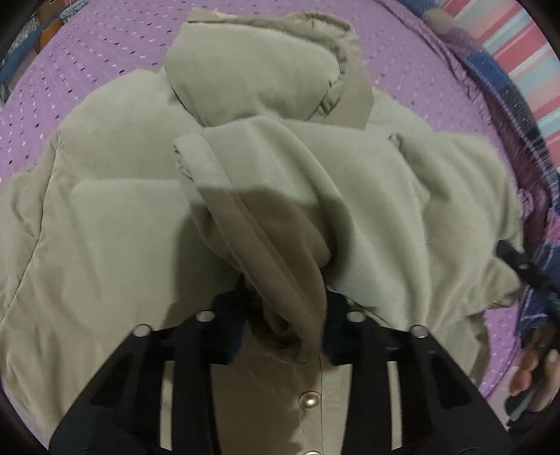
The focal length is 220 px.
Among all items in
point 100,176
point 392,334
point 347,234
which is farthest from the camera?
point 100,176

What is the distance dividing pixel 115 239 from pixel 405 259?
17.0 cm

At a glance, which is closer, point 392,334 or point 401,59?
point 392,334

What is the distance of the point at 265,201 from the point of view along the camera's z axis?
0.261ft

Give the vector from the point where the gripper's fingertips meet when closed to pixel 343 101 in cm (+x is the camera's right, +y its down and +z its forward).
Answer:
(4.5, -12.3, 0.1)

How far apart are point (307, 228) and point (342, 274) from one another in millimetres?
28

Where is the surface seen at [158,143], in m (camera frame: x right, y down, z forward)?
(-0.082, -0.055, 0.123)

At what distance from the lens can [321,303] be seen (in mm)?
78

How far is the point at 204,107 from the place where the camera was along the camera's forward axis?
119 mm

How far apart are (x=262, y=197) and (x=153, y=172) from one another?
91 millimetres

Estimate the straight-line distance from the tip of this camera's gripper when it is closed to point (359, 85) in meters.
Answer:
0.154

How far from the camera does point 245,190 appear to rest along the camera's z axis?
0.079 metres

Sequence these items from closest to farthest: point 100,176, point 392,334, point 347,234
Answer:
1. point 392,334
2. point 347,234
3. point 100,176

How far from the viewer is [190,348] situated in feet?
0.192

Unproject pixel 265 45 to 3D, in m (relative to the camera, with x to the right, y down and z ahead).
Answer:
(-0.009, -0.115, 0.104)

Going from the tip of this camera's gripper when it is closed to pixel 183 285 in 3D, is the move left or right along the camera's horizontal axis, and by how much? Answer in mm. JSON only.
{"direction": "left", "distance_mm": 55}

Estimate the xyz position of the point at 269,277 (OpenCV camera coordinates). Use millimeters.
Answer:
(-3, 18, 73)

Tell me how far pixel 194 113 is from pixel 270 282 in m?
0.122

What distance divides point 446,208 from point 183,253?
0.174 meters

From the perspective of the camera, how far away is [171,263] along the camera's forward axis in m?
0.115

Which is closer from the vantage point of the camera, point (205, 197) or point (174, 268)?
point (205, 197)

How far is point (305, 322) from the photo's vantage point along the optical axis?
0.072 m

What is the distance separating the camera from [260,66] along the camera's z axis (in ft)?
0.353

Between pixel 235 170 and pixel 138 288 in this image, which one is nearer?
pixel 235 170

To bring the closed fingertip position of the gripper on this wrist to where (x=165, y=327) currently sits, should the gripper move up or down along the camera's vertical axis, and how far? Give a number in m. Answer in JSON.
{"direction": "down", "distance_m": 0.025}

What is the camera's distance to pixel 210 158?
78 mm
